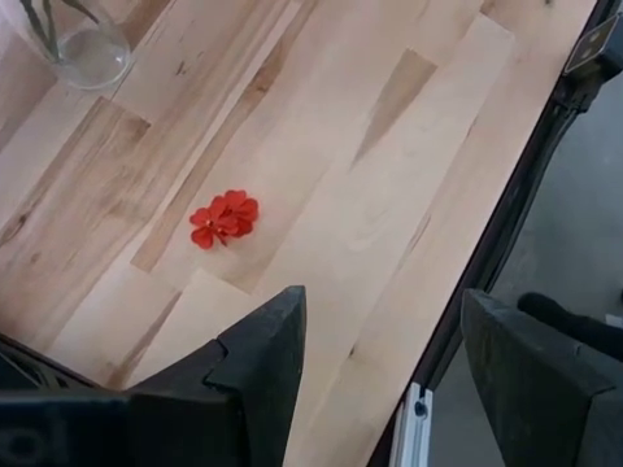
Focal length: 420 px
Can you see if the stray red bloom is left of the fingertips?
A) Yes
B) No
A)
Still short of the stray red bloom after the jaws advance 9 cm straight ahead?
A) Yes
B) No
A)
